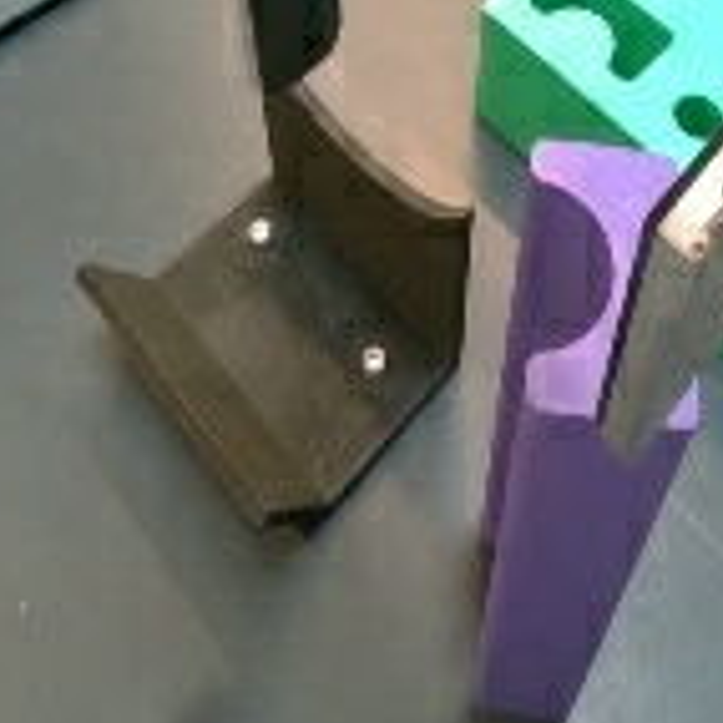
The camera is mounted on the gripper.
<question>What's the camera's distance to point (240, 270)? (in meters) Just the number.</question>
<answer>0.359</answer>
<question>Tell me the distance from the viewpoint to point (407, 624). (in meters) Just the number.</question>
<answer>0.293</answer>
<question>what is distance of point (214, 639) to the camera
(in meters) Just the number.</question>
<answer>0.294</answer>
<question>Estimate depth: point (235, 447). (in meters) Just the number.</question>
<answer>0.294</answer>
